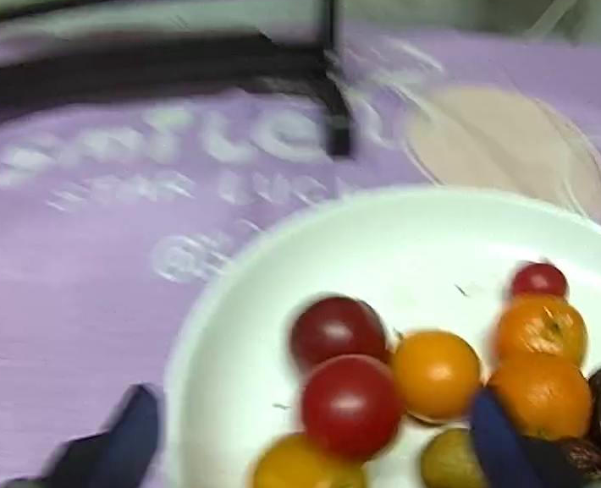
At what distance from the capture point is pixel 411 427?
195 mm

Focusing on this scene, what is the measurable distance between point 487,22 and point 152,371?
3.365ft

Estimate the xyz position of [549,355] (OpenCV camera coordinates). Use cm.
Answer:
(9.1, 4.0, 17.1)

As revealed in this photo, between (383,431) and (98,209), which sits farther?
(98,209)

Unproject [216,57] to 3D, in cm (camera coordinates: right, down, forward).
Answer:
(-6.4, -14.1, 37.1)

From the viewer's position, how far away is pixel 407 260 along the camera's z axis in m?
0.25

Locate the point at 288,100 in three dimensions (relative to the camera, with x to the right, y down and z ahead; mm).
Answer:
(-10, -112, 396)

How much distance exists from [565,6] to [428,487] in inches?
43.23

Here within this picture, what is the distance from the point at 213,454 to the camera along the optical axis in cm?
16.7

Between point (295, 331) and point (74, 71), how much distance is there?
0.30 meters

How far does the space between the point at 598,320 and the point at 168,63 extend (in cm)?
33.7

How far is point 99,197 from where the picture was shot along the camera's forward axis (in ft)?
0.99

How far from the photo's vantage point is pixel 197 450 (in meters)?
0.16

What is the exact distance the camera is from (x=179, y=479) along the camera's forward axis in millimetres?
146

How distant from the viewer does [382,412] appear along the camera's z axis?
0.480 ft

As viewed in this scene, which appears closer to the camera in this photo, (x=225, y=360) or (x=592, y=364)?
(x=225, y=360)

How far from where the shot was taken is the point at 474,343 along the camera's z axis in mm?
229

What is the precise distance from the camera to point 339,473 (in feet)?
0.46

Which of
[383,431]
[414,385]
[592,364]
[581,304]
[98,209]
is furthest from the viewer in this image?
[98,209]

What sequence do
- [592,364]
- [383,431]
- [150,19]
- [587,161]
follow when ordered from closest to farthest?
[383,431], [592,364], [587,161], [150,19]

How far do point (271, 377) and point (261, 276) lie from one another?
4.4 centimetres

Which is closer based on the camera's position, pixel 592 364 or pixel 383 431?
pixel 383 431

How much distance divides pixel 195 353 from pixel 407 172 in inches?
8.02
